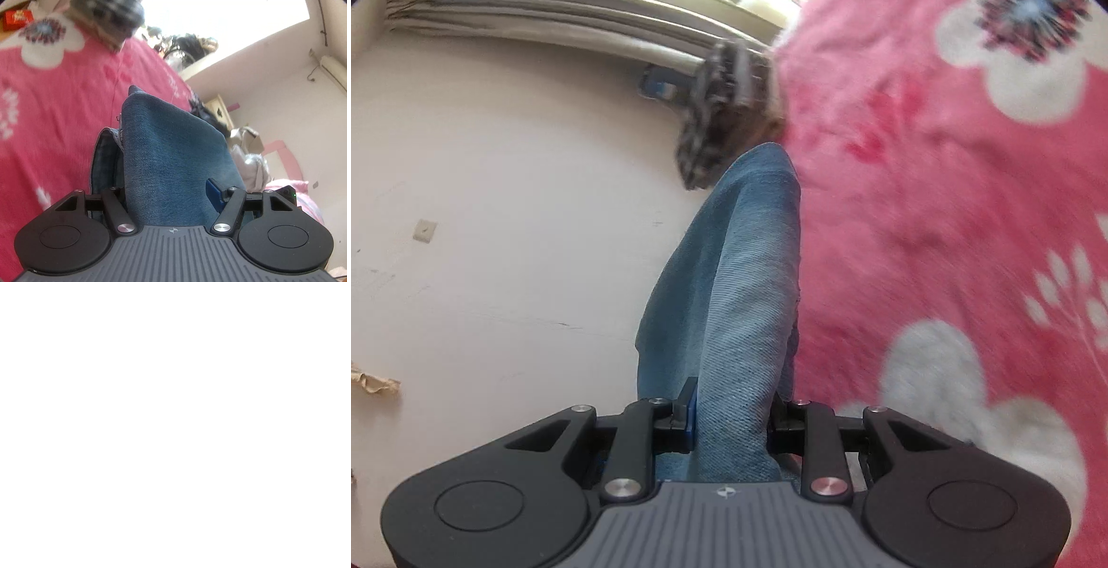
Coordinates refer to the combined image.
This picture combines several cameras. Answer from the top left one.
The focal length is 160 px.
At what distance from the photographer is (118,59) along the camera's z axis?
0.421 m

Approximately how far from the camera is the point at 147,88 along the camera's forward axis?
50.7 cm

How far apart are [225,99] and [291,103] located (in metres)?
0.890

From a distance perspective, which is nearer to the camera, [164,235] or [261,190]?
[164,235]

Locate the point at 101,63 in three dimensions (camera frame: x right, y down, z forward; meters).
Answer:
(-0.181, -0.201, 0.344)

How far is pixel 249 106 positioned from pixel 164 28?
1.677 metres

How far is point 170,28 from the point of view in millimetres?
2029

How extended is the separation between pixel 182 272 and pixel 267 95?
2.334 meters

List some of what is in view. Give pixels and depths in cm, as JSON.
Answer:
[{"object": "pink flowered blanket", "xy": [54, 113], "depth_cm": 19.7}]

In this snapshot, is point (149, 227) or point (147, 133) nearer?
point (149, 227)

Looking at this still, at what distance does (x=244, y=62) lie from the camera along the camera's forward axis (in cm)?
167.5

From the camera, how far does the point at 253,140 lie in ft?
2.831

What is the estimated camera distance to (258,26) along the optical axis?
1.507 m

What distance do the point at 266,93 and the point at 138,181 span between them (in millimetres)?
2317

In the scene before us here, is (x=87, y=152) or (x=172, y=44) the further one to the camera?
(x=172, y=44)

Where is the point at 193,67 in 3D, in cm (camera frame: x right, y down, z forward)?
(24.5, -98.2, 192.4)

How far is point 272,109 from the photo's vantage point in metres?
1.762

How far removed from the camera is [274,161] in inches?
58.90
